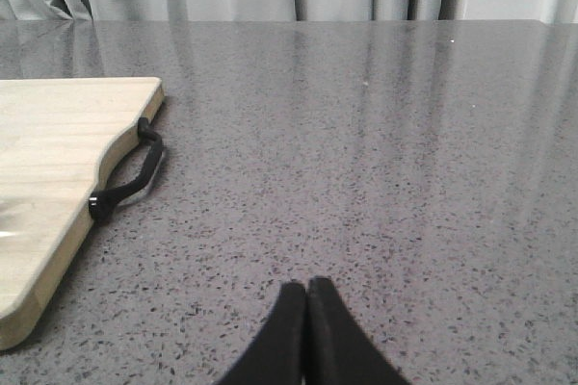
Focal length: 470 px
**Question:** How far apart sideways are the gripper tips and the black handle at (103, 201), and in what direction in centimeters?
**Answer:** left 10.7 cm

**Question:** Report the distance the black handle at (103, 201) lies ahead of the fingertips along the gripper's heading. Answer in centimeters.
**Answer:** roughly 13.2 cm

